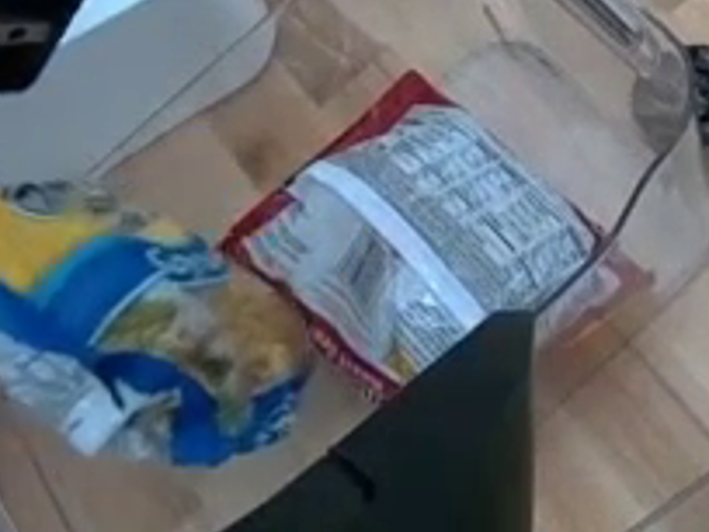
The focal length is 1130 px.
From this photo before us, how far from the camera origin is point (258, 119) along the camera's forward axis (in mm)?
525

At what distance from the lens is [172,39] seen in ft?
1.622

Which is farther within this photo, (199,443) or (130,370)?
(199,443)

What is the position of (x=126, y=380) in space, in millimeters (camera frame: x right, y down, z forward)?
(-67, 34, 364)

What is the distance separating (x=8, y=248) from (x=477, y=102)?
20.7cm

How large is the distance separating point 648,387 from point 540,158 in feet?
0.351

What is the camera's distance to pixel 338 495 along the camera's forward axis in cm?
7.0

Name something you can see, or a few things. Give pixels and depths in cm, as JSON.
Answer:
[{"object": "red-and-white packet", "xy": [422, 224], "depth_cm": 40.2}]

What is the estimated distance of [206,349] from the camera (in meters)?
0.370

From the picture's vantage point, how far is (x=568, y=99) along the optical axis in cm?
45.6

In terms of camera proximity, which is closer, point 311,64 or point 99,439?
point 99,439

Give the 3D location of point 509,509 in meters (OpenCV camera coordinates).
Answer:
(0.012, 0.018, 0.084)

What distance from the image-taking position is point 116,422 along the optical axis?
36.8cm

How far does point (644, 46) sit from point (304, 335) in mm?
157

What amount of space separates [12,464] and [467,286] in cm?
23.2

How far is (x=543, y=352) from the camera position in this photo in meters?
0.418

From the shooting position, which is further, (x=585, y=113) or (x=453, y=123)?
(x=585, y=113)

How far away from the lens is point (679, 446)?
387mm
